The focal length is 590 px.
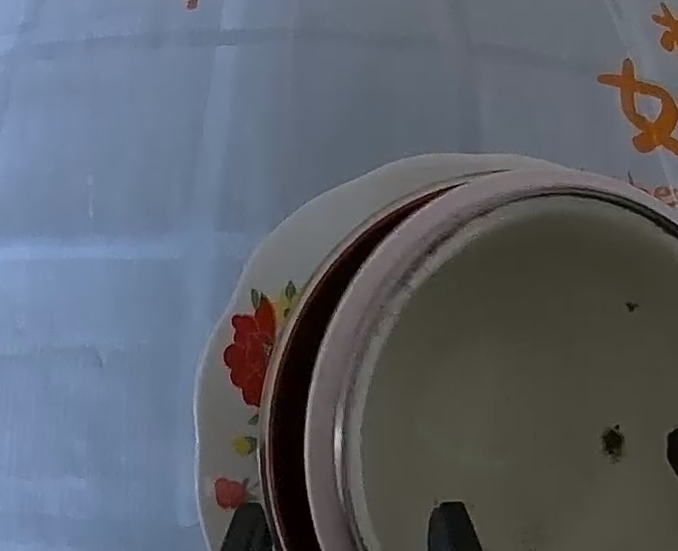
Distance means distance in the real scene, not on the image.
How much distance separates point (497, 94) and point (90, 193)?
176 millimetres

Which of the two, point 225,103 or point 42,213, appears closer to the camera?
point 42,213

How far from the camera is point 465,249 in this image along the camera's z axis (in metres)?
0.128

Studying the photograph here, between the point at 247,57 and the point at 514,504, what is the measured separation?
8.17 inches

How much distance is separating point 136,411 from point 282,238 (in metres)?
0.080

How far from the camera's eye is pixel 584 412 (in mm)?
147

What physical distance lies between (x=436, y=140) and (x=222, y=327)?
0.128 meters

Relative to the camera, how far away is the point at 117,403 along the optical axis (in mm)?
191

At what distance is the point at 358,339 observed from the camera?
0.349ft

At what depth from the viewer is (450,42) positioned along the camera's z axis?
0.259 m

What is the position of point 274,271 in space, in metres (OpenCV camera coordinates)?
(-0.018, -0.001, 0.166)

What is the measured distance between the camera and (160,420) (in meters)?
0.190

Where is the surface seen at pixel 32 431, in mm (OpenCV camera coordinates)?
(-110, 52, 185)

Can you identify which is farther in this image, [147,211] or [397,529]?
[147,211]

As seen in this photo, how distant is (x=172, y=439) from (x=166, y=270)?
6.1 centimetres

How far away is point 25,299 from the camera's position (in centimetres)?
20.2

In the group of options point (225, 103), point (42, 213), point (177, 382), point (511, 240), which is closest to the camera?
point (511, 240)

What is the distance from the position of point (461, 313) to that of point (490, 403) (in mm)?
26

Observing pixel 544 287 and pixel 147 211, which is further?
pixel 147 211

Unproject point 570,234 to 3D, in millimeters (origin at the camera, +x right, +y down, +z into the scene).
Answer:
(53, -11, 128)

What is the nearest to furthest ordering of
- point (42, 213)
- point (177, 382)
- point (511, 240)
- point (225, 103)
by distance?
point (511, 240) → point (177, 382) → point (42, 213) → point (225, 103)

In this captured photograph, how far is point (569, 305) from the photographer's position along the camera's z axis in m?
0.144

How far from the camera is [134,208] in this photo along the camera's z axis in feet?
0.715
